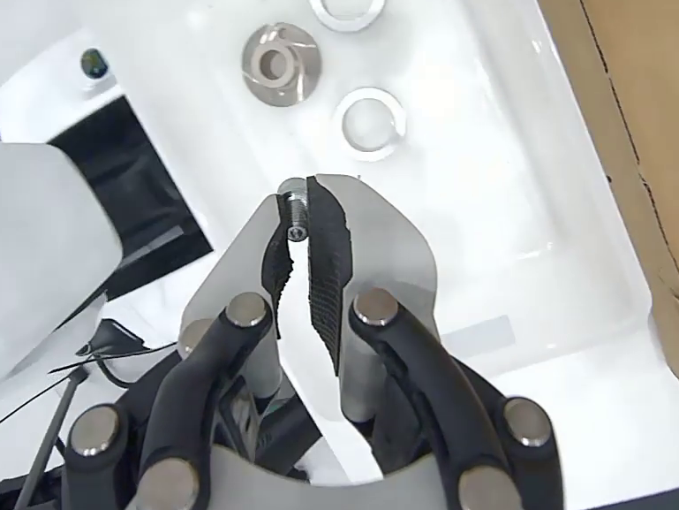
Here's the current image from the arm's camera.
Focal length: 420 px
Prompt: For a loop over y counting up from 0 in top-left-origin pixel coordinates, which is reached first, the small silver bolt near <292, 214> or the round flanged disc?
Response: The round flanged disc.

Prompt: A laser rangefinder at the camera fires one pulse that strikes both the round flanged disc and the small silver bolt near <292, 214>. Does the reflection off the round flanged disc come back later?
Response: Yes.

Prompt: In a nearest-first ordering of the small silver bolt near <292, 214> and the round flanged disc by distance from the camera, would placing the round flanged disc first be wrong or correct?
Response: Wrong.

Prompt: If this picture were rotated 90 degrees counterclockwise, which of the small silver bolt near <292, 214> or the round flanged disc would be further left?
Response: The round flanged disc.

